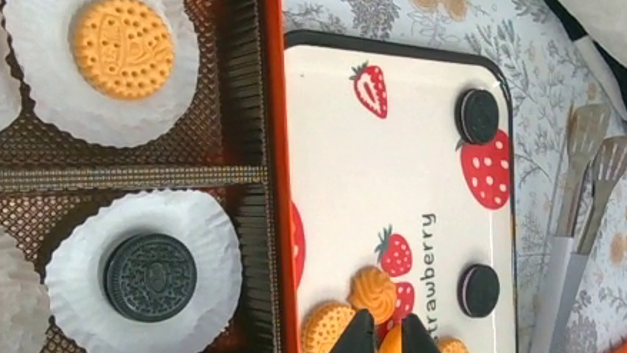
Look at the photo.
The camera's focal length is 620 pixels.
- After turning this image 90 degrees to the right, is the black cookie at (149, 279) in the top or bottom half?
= top
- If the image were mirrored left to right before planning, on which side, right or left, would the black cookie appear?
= right
